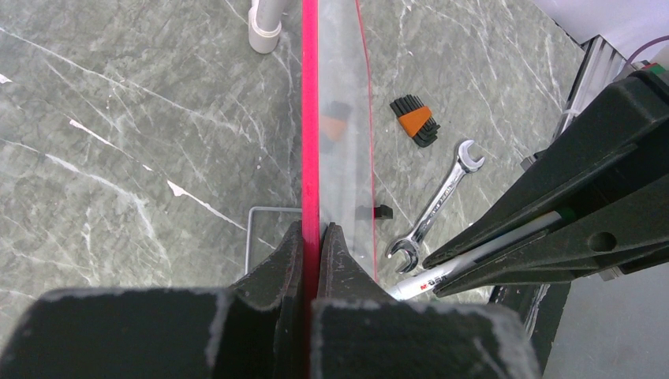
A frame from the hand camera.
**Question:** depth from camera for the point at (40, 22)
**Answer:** About 34.9 cm.

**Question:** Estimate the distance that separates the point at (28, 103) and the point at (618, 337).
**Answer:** About 85.3 cm.

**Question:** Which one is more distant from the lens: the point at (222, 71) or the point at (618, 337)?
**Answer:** It would be the point at (618, 337).

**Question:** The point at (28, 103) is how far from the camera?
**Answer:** Somewhere near 33.5 cm.

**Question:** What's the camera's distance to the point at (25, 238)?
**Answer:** The camera is 31.8 cm from the point at (25, 238).

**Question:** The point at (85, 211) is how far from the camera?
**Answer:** Roughly 33.7 cm.

